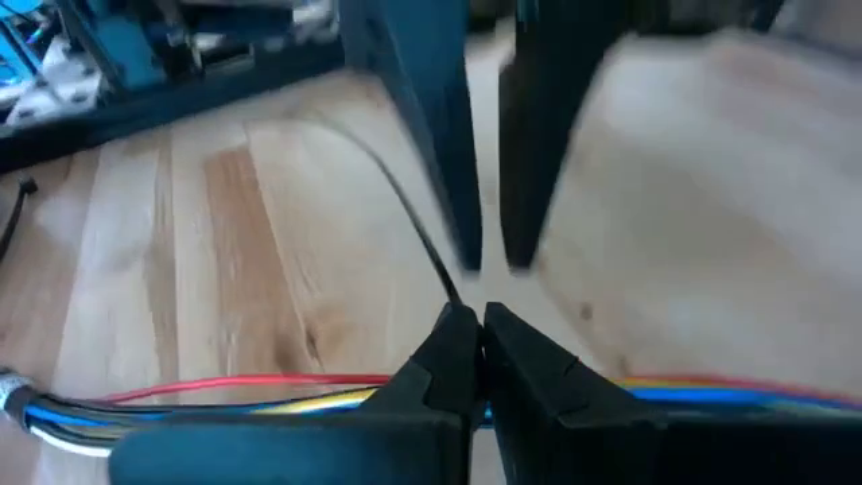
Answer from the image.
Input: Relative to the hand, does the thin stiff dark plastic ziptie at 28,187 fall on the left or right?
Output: Left.
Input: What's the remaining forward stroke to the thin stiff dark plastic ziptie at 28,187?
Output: Approximately 5.9 inches.
